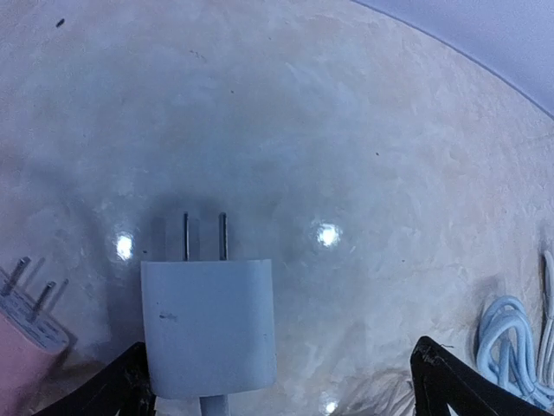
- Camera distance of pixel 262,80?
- 0.13 m
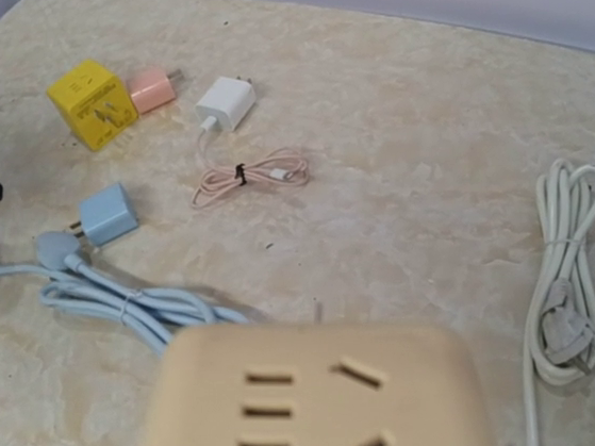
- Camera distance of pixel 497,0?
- 0.52 m
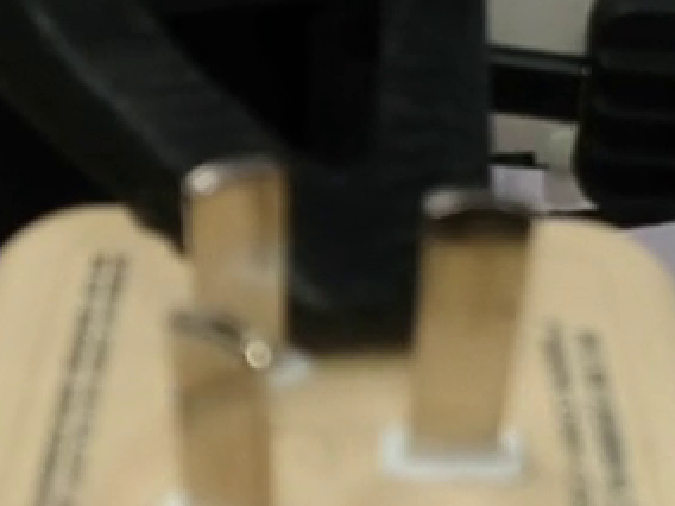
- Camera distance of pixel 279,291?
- 0.08 m
